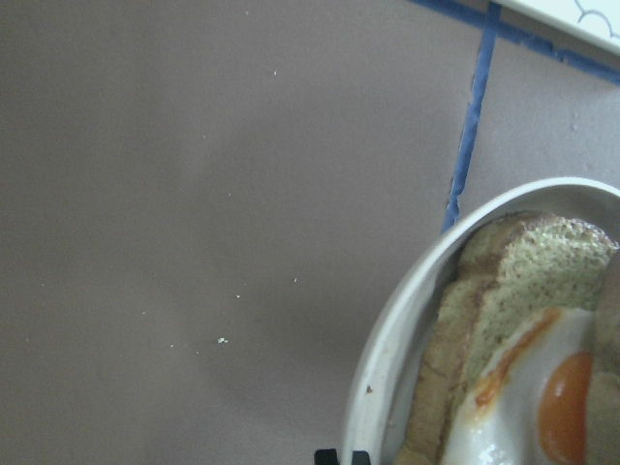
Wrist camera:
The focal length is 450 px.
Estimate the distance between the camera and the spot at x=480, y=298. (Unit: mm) 154 mm
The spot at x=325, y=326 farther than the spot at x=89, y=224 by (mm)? 43 mm
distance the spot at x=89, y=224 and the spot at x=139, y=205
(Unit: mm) 23 mm
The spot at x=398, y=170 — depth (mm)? 257 mm
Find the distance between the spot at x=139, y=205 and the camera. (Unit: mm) 216 mm
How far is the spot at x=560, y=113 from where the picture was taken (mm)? 289 mm
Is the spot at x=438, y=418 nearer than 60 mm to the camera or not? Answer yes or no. No
